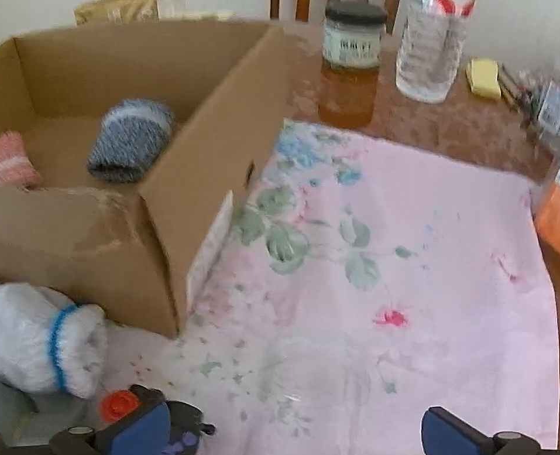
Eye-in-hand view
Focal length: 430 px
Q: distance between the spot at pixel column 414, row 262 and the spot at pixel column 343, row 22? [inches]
11.9 in
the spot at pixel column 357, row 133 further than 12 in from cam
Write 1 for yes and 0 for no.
1
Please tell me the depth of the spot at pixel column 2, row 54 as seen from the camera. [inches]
13.8 in
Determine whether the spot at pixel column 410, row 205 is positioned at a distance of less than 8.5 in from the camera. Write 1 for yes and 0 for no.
0
